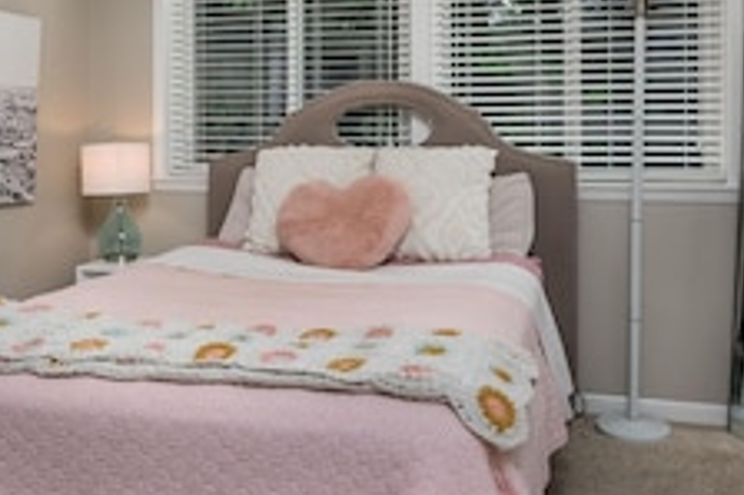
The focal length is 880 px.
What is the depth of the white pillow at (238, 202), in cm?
393.8
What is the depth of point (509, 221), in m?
3.607
